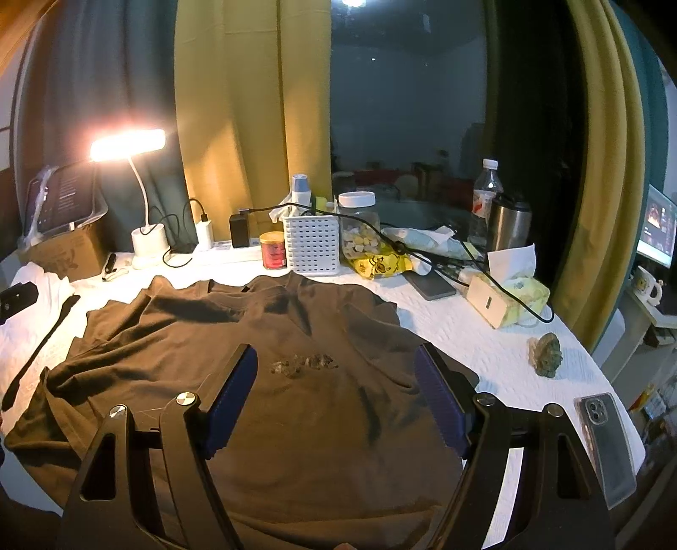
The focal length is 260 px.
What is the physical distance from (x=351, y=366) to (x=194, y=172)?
0.49 meters

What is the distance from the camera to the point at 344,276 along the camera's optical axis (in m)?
0.47

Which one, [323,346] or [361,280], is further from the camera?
[361,280]

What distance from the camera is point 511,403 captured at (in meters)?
0.22

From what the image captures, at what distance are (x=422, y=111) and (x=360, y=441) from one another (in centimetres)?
78.3

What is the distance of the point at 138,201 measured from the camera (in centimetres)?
47.4

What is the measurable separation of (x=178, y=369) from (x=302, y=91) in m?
0.47

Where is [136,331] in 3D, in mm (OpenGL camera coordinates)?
(-296, -82, -300)

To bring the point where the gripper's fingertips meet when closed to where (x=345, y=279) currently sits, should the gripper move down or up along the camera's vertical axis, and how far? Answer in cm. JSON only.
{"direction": "up", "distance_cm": 3.1}

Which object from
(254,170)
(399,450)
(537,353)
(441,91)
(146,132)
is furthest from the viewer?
(441,91)

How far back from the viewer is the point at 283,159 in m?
0.50

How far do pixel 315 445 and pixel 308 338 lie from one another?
145 mm

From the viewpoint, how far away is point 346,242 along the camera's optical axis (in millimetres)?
456

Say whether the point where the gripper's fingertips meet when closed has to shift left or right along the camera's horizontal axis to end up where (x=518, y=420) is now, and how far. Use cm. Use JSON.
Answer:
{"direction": "right", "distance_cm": 5.9}

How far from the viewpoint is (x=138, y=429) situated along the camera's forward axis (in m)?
0.06

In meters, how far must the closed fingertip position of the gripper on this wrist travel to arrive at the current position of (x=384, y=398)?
0.15

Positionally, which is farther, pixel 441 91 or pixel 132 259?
pixel 441 91

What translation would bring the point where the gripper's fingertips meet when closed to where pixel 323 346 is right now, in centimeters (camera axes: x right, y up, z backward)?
(-1.5, -4.9, -18.2)

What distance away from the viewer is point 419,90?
584 millimetres

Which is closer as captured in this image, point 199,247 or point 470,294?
point 470,294

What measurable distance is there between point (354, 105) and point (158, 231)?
0.58m

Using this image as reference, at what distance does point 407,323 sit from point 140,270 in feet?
1.85

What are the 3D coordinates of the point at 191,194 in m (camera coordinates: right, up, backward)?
(-0.316, 0.181, -0.493)

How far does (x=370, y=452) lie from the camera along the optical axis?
19.3 centimetres

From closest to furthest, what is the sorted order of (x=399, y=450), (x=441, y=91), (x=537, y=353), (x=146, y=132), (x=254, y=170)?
(x=399, y=450) < (x=537, y=353) < (x=146, y=132) < (x=254, y=170) < (x=441, y=91)

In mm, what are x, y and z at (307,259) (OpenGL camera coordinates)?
(-48, 31, -460)

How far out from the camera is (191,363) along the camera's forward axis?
0.908ft
